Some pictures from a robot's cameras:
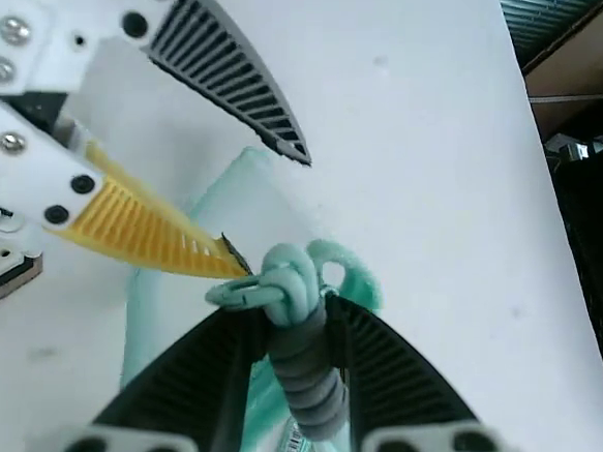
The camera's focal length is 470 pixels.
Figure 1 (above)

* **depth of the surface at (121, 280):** 31.5 cm.
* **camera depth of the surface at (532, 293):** 46.6 cm.
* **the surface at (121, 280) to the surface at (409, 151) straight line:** 27.6 cm.
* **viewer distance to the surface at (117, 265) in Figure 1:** 31.6 cm.
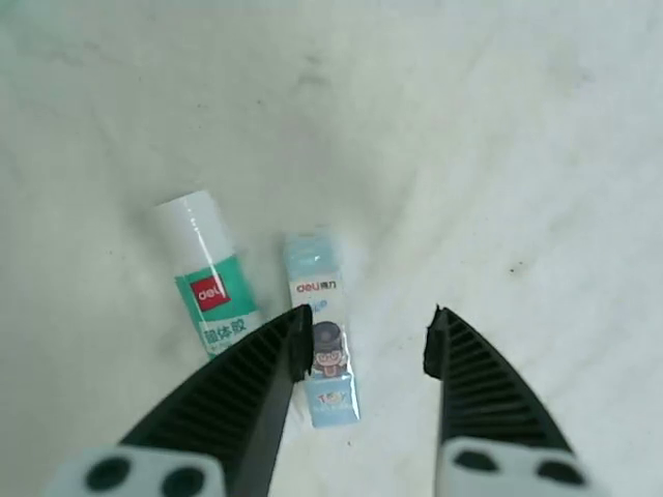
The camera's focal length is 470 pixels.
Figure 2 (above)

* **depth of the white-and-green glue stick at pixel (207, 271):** 14.3 cm.
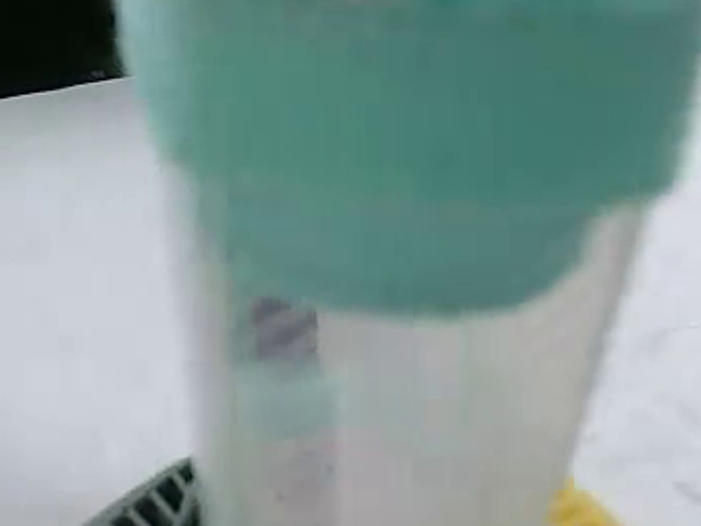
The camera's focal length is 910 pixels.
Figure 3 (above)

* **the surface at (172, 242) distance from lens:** 38.1 cm.
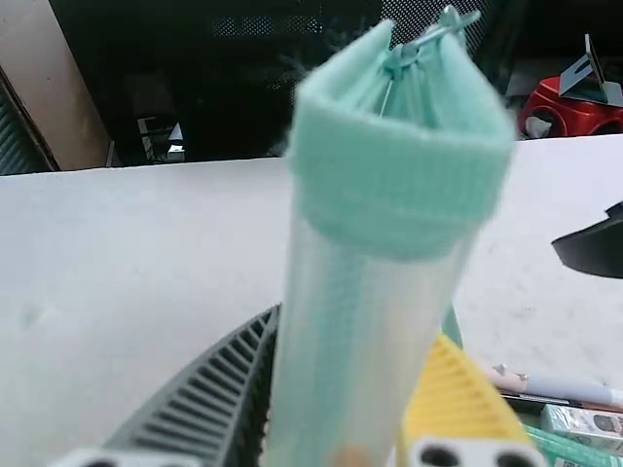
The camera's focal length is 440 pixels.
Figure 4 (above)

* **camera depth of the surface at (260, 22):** 50.7 cm.
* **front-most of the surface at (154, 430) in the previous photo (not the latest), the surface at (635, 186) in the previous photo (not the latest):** The surface at (154, 430) in the previous photo (not the latest).
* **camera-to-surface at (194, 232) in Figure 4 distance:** 38.1 cm.
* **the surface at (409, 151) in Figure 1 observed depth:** 43.9 cm.
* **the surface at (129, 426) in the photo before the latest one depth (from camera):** 30.6 cm.
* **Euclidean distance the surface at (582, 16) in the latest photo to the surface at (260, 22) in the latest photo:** 131.3 cm.
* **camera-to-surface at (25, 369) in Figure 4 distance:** 27.4 cm.
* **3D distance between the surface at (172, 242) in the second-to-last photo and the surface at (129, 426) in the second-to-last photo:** 9.9 cm.
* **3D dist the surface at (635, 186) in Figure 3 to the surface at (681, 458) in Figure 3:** 13.3 cm.
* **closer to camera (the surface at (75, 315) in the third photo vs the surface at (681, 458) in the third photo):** The surface at (681, 458) in the third photo.
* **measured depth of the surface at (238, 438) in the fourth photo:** 8.5 cm.
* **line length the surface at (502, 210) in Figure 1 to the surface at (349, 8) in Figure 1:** 25.1 cm.
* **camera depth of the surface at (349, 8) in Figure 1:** 44.6 cm.
